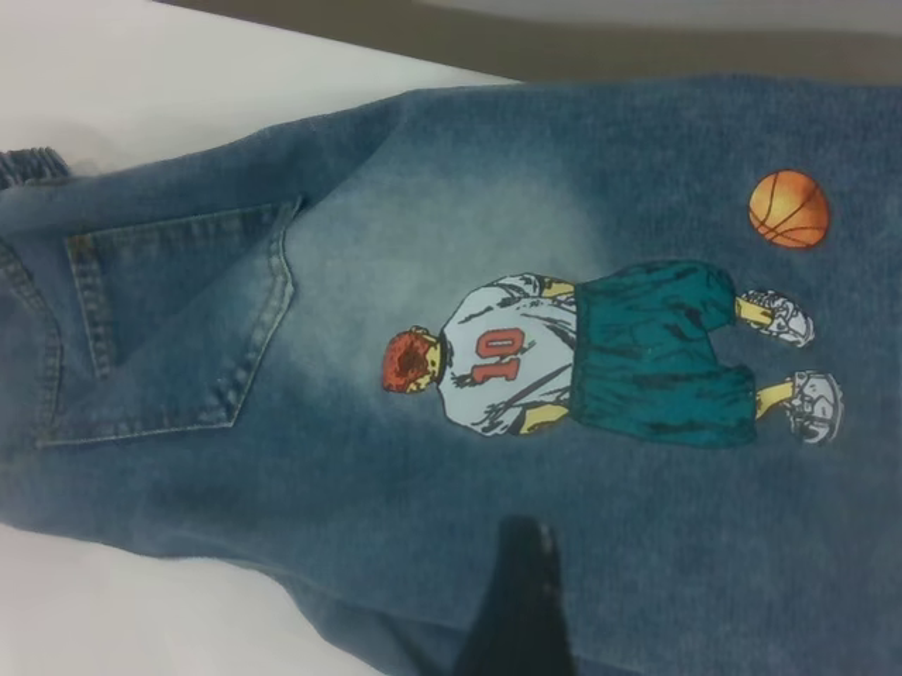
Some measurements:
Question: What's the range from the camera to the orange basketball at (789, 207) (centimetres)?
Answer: 28.4 centimetres or so.

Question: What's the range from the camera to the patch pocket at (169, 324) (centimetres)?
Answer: 35.1 centimetres or so.

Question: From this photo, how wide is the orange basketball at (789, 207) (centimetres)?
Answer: Just about 2.5 centimetres.

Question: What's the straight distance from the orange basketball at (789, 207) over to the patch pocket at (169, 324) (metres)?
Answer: Roughly 0.238 metres in a straight line.

